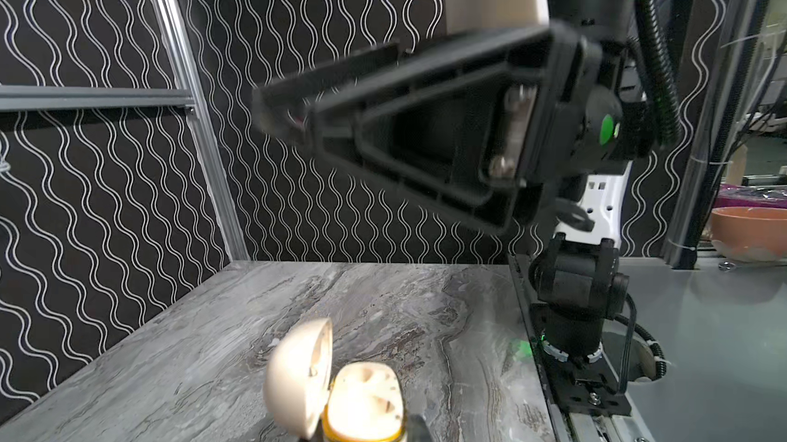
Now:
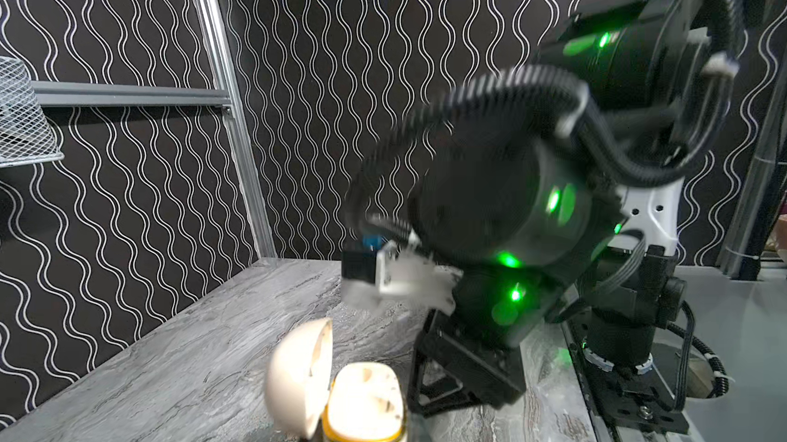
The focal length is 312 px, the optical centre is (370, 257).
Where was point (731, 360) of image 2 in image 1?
[670, 346]
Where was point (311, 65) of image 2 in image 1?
[277, 65]
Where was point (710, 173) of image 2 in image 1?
[654, 172]
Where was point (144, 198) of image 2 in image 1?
[104, 205]
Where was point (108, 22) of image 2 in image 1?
[55, 20]
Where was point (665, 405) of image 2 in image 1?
[611, 390]
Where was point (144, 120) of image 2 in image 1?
[100, 123]
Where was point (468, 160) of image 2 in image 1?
moved
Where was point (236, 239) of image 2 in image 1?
[205, 243]
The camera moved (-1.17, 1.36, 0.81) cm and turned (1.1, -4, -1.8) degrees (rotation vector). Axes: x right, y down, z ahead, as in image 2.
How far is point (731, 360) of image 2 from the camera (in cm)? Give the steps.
In image 1: (670, 346)
Lens distortion: small
With the camera's turn undone = (670, 346) rotated by (-1.1, 4, 1.8) degrees = (714, 370)
Shift in x = 714 - 731 = -17 px
Pixels from centre = 714 - 370 = 344 px
Depth = (focal length × move right - pixels from centre × move ahead) / shift = (312 × (-1.17) - 344 × 0.81) / (-17) = (-365.04 - 278.64) / (-17) = -643.68 / (-17) = 37.9 cm
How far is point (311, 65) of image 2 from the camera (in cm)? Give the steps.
In image 1: (277, 65)
Lens distortion: small, but non-square pixels can throw off triangulation
Depth by eye ≈ 69.0 cm
